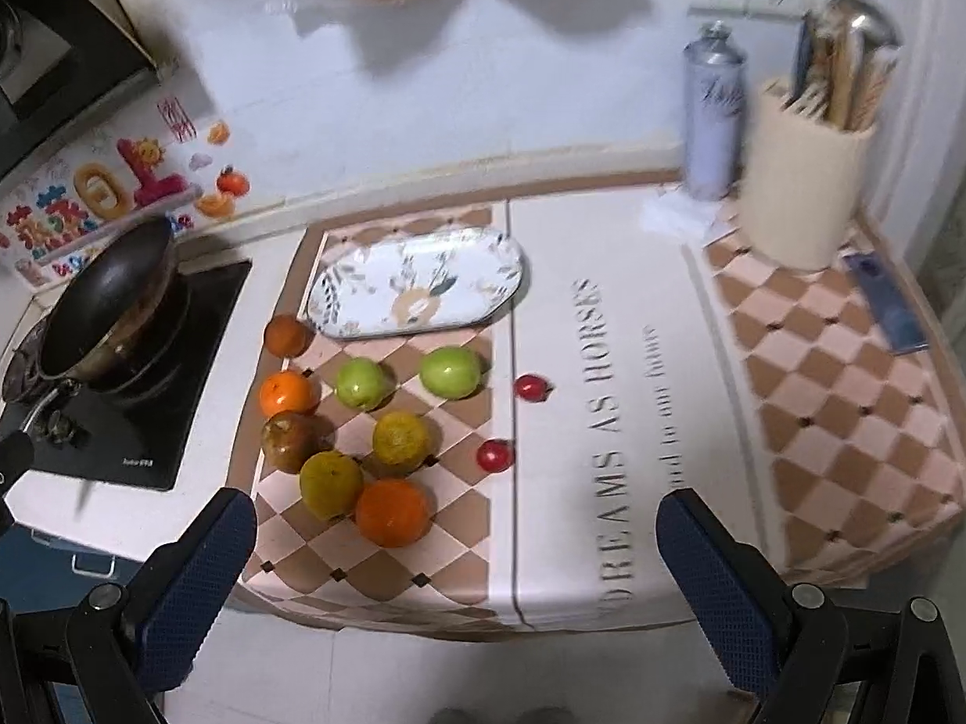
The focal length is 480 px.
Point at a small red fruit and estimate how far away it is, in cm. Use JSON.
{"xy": [496, 456], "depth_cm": 44.2}
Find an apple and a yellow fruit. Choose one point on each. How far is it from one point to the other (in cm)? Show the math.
Apple: at (448, 370), depth ≈ 48.5 cm
Yellow fruit: at (331, 480), depth ≈ 42.5 cm
Gap in the image plane ≈ 14.6 cm
Depth gap = 48.5 - 42.5 = 6.0 cm
Distance = √(gap in the image plane² + depth gap²) = √(14.6² + 6.0²) = 15.8 cm
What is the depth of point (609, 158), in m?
0.65
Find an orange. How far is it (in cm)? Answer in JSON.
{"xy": [391, 512], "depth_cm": 40.8}
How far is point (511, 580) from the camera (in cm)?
38.8
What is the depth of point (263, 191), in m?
0.73
